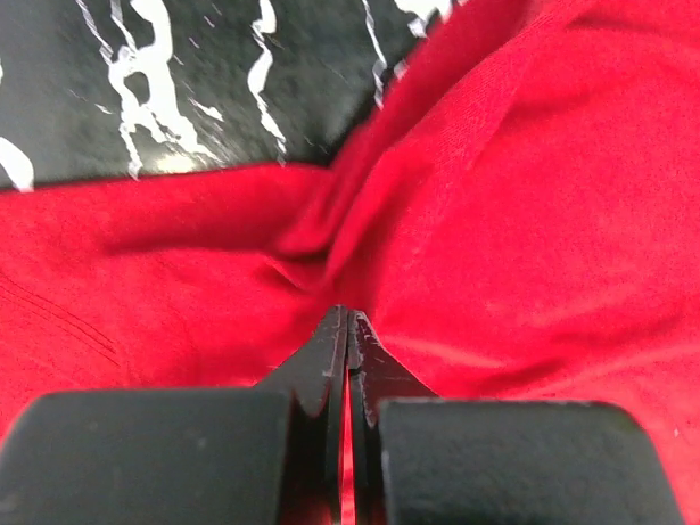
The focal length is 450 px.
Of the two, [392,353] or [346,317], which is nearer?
[392,353]

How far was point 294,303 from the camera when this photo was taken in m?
0.18

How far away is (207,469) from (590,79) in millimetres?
192

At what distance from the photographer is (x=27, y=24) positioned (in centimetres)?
14.5

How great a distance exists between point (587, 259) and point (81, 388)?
0.23 meters

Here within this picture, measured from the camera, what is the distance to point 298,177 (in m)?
0.17

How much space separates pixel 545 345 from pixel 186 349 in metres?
0.16

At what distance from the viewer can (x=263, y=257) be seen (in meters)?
0.17

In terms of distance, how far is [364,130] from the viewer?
16.3cm

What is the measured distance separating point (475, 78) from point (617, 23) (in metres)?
0.07

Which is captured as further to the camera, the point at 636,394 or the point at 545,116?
the point at 636,394

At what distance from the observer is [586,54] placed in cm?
16.4

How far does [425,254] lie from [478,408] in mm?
149

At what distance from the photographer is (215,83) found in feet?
0.52

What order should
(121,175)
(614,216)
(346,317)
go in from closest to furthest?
(346,317) < (121,175) < (614,216)

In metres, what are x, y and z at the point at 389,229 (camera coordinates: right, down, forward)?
(0.014, -0.012, 0.160)

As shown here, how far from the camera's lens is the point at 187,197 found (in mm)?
166

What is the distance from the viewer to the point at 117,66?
0.15 metres

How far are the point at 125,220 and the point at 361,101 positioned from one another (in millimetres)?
98

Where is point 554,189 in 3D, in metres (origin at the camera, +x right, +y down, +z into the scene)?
(0.085, -0.030, 0.182)

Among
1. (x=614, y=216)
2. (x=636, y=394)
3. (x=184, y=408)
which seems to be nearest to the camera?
(x=184, y=408)

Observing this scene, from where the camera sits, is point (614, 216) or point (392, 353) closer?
point (392, 353)

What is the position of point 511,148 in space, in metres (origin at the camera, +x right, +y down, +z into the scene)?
(0.063, -0.045, 0.173)
